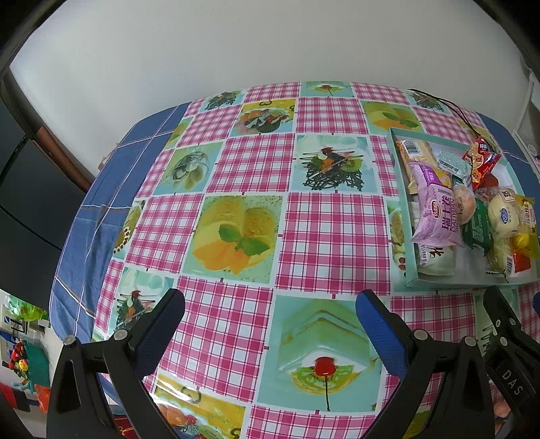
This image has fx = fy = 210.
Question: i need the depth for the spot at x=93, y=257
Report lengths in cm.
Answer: Around 30cm.

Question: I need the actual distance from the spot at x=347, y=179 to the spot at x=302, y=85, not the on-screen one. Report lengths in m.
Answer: Around 0.30m.

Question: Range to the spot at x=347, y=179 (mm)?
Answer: Around 258mm.

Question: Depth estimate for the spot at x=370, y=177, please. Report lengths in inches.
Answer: Around 10in.

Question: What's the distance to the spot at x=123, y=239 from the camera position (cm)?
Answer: Around 30cm.

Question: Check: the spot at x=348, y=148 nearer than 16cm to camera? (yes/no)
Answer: No.

